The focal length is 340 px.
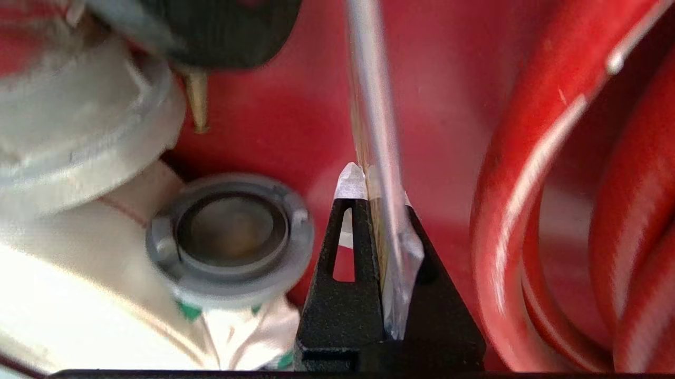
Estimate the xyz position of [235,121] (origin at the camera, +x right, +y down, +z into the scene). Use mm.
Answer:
(-71, -48, 233)

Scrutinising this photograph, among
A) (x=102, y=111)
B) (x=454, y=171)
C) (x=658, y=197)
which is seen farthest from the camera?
(x=454, y=171)

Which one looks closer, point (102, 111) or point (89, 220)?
point (102, 111)

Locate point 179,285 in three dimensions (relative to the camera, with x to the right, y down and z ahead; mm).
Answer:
(-94, 56, 201)

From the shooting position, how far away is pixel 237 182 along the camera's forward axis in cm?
25.3

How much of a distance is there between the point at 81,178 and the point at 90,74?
40 millimetres

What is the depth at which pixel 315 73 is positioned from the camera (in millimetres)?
195

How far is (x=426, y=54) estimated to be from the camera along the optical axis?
17.3 cm

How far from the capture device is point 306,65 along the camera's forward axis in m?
0.193

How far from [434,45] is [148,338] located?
0.249 meters

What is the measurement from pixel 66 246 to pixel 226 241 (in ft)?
0.282

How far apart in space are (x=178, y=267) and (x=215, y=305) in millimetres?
34

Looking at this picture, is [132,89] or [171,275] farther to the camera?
[171,275]

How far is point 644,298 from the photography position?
0.370 ft

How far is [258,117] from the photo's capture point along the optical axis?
227 mm

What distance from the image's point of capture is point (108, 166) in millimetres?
135

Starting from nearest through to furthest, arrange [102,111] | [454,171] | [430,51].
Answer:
[102,111], [430,51], [454,171]

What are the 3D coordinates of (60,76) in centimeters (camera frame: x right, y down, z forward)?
(-9.8, -4.1, 11.9)

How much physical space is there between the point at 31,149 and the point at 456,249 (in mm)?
258

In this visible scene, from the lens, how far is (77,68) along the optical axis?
0.122 meters

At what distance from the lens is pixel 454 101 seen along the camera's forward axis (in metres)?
0.187

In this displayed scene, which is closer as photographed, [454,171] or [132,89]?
[132,89]

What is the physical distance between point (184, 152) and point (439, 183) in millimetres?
190
